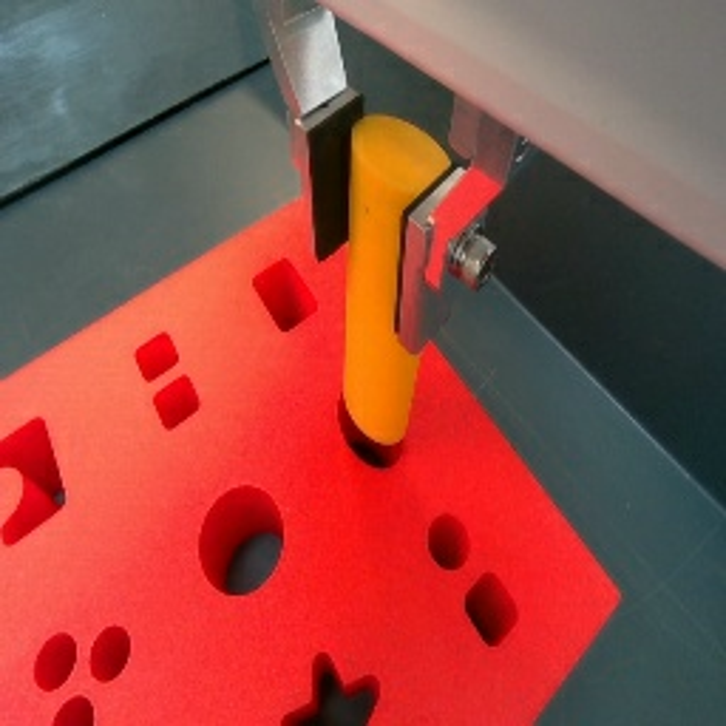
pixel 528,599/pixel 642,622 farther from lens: Pixel 642,622
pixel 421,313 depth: 5.1 inches
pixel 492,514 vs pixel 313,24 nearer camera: Pixel 313,24
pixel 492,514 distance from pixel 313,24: 6.2 inches
